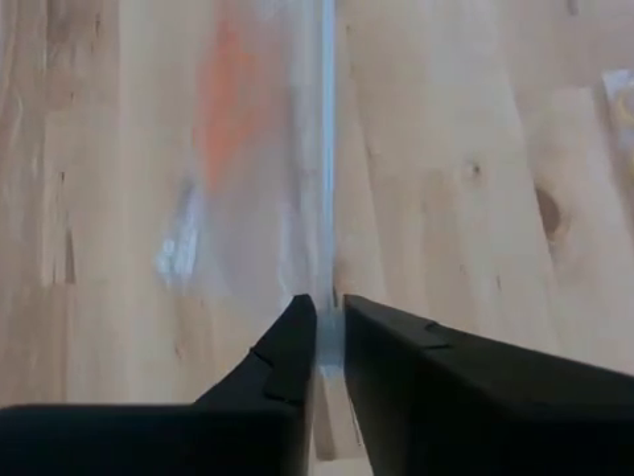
Tell me how far into the scene the spot at pixel (385, 128) sits, measured from the camera. Answer in a sentence. The image puts the spot at pixel (385, 128) at a depth of 9.1 in.
what is distance of the spot at pixel (422, 300) to the camera
Answer in a sentence. Measured from the camera, the spot at pixel (422, 300) is 8.5 in away.
Based on this photo, what's the distance between the spot at pixel (362, 99) and the spot at pixel (98, 114)? Answer in a sentence. The distance separating the spot at pixel (362, 99) and the spot at pixel (98, 114) is roughly 5.6 in.
